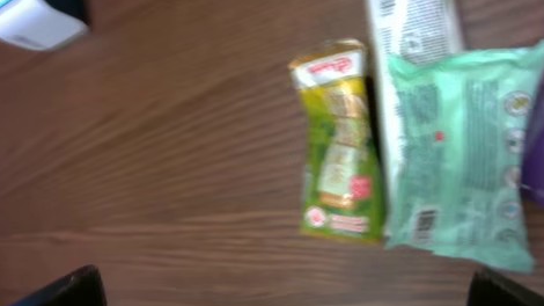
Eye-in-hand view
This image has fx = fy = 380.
1. Estimate the distance from the camera to the packet at pixel (465,96). Measure in centimeters. Answer in a sentence.
As far as I can tell, the packet at pixel (465,96) is 20.5 cm from the camera.
2. Gripper needs to face the packet at pixel (465,96). What's the shift across and up/down? Measure in centimeters. Answer in a sentence.
Relative to where the gripper currently aims, the packet at pixel (465,96) lies 9.9 cm right and 1.2 cm up.
